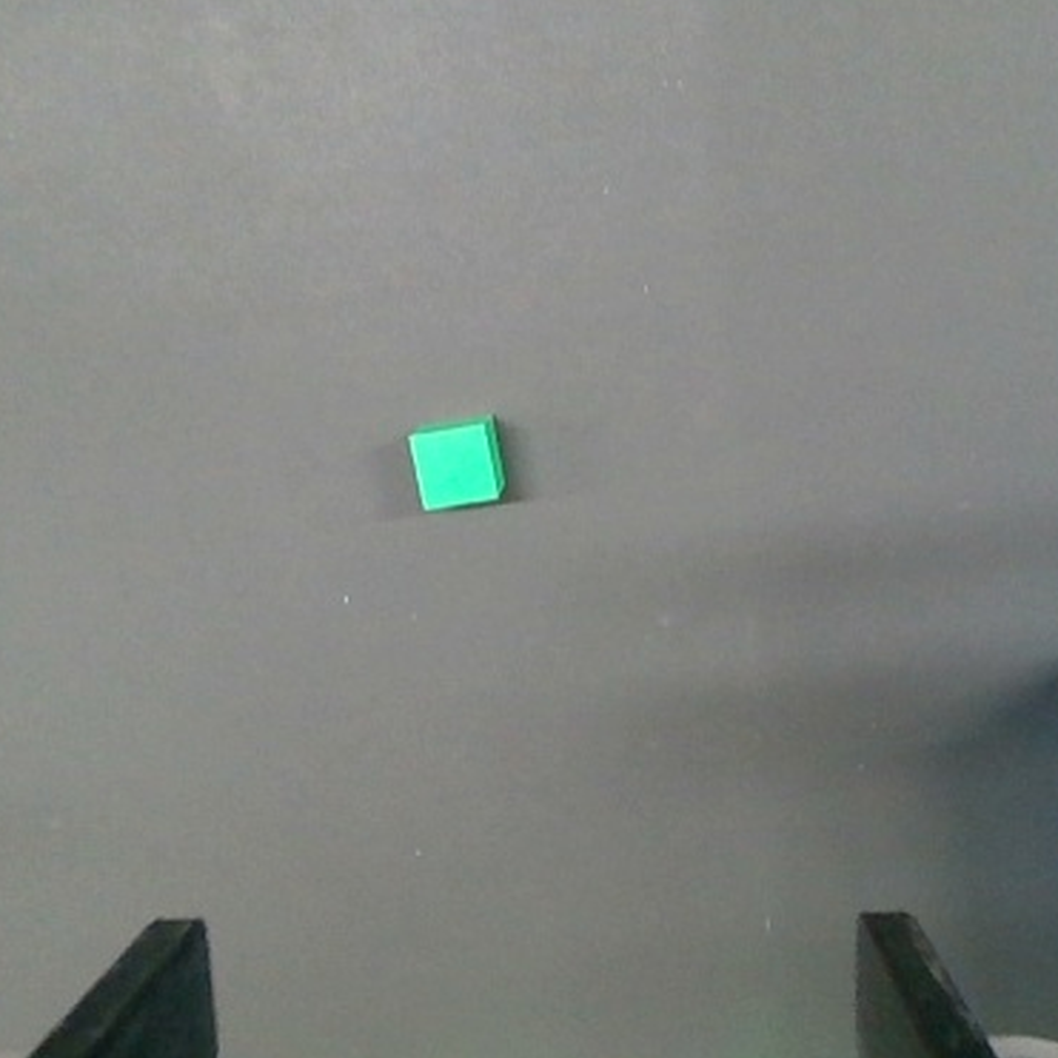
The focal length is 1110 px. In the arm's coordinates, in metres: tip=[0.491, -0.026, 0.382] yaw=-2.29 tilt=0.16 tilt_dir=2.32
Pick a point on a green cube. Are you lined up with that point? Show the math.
Green cube: at (457, 452)
Where the gripper would land: (599, 504)
Gap right in the picture: about -0.065 m
Gap up in the picture: about 0.029 m
Picture right, in the arm's axes = (cos(yaw), sin(yaw)) = (cos(-2.29), sin(-2.29)) = (-0.659, -0.752)
Picture up, in the arm's axes = (-sin(yaw), cos(yaw)) = (0.752, -0.659)
Move = gap right * picture right + gap up * picture up = -0.065 * (-0.659, -0.752) + 0.029 * (0.752, -0.659) = (0.065, 0.030) m
New position = tip + move = (0.491, -0.026) + (0.065, 0.030) = (0.556, 0.004) m
Distance to move = sqrt(0.065^2 + 0.030^2) = 0.072 m
Lined up (within 0.02 m)? 0.072 >= 0.02, so no
